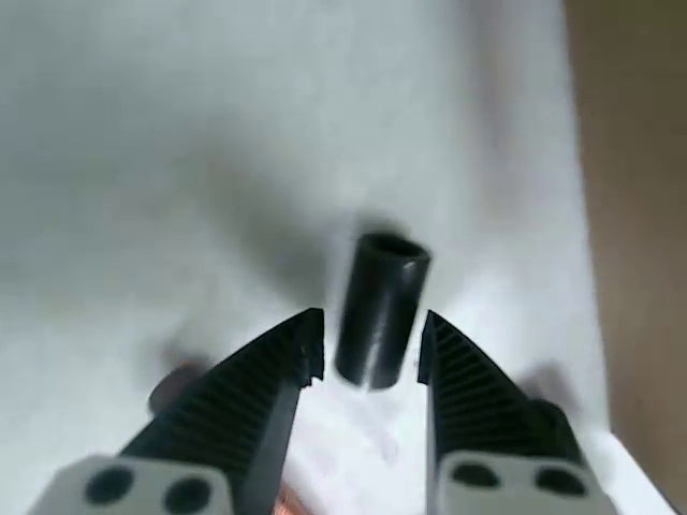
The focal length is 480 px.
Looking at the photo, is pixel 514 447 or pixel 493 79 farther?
pixel 493 79

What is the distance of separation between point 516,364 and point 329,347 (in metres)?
0.056

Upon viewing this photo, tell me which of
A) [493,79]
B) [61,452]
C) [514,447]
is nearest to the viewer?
[514,447]

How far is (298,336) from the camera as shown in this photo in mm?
116

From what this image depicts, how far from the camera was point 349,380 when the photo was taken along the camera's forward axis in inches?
5.10

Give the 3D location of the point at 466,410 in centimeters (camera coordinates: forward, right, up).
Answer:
(9.3, 2.2, -2.9)

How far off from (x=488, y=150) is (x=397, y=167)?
0.023m

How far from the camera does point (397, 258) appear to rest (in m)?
0.115

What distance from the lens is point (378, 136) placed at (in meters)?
0.116

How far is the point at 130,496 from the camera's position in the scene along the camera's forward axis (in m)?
0.071

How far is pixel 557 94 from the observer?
114 mm

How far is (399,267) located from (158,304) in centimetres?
6.6

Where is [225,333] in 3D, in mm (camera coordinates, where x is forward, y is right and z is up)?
(134, -35, -21)

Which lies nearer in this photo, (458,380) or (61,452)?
(458,380)

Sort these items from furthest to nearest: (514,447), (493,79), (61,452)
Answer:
1. (61,452)
2. (493,79)
3. (514,447)

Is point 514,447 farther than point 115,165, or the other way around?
point 115,165

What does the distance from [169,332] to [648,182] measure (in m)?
0.123

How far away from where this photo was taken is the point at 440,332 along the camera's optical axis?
0.116 meters

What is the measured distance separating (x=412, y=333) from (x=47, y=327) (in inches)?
3.90

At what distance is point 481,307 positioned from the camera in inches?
5.31

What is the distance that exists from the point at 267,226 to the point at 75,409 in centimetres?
8.1

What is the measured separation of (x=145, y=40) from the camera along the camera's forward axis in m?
0.104

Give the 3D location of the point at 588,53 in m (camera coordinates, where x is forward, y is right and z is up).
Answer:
(0.107, 0.052, 0.045)
